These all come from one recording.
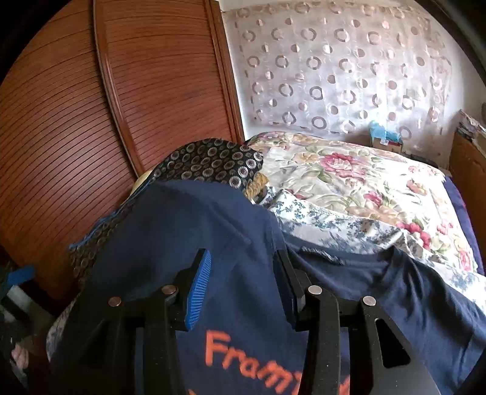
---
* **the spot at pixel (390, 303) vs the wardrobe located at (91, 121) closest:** spot at pixel (390, 303)
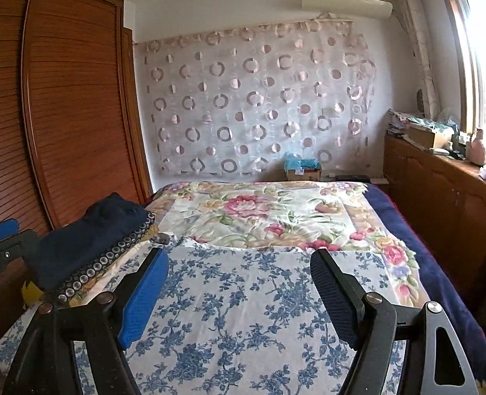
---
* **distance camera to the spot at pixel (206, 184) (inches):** 60.4
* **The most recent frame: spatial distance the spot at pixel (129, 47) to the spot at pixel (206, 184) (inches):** 41.5
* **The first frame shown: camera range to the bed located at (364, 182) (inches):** 30.0
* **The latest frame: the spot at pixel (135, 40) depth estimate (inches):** 73.4
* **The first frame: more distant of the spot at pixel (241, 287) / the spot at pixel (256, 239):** spot at pixel (256, 239)
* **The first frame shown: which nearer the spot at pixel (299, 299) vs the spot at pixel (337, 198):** spot at pixel (299, 299)
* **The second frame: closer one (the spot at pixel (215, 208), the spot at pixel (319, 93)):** spot at pixel (215, 208)
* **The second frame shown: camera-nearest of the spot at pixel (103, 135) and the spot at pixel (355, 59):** spot at pixel (103, 135)
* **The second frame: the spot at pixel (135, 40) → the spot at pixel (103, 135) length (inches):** 64.6
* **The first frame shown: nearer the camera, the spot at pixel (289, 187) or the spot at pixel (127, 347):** spot at pixel (127, 347)
